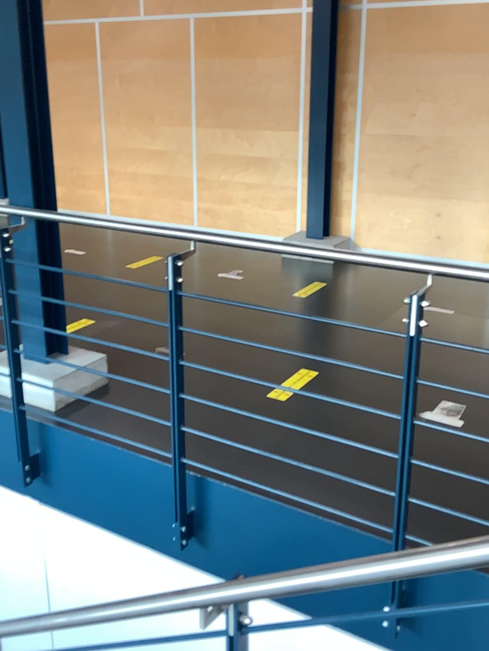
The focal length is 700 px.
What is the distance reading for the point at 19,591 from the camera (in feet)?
12.2

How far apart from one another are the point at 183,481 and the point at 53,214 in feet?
4.06

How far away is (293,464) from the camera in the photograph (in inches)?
112

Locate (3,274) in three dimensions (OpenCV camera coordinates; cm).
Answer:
(-102, -22, 296)

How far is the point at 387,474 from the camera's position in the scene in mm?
2763

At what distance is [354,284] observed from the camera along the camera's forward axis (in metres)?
4.75

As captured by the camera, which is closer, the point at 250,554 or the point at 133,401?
the point at 250,554

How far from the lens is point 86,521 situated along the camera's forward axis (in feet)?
10.7

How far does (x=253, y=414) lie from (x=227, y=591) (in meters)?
1.85

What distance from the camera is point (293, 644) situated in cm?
262

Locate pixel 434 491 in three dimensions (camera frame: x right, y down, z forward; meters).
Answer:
(0.69, 0.60, 2.59)

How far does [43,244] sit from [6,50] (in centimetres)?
89

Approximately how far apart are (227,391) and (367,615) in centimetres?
124

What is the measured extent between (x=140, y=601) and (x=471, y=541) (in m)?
0.78

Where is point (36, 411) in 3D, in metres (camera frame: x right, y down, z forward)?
(-0.97, 0.40, 3.30)

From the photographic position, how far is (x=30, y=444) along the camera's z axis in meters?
3.36

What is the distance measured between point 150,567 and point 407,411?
156cm

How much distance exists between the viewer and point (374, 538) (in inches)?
99.5

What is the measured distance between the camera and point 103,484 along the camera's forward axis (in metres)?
3.15
